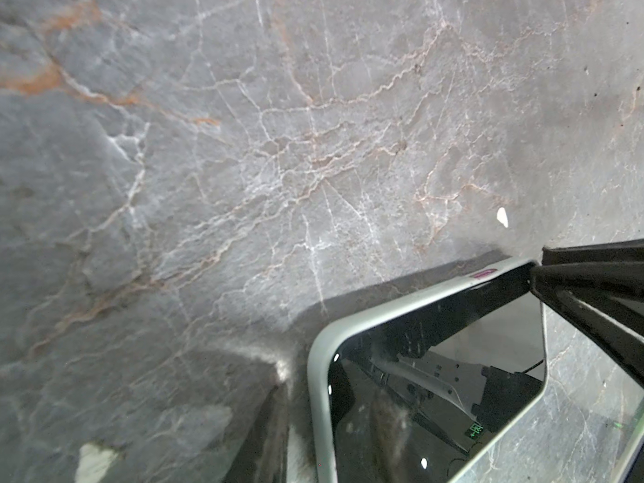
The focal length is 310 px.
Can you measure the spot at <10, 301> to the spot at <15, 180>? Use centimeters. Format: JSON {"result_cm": 2.4}
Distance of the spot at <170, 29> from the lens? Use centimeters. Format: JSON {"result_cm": 8.3}
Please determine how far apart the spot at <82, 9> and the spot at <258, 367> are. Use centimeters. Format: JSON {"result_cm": 9.9}
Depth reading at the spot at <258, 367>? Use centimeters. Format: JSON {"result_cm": 9.9}
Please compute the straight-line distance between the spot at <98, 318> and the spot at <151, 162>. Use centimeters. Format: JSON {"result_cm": 3.8}
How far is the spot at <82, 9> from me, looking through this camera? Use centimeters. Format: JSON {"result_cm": 7.3}
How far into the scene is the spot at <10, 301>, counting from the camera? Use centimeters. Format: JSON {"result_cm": 7.0}
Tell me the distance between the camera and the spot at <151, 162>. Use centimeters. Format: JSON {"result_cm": 8.2}
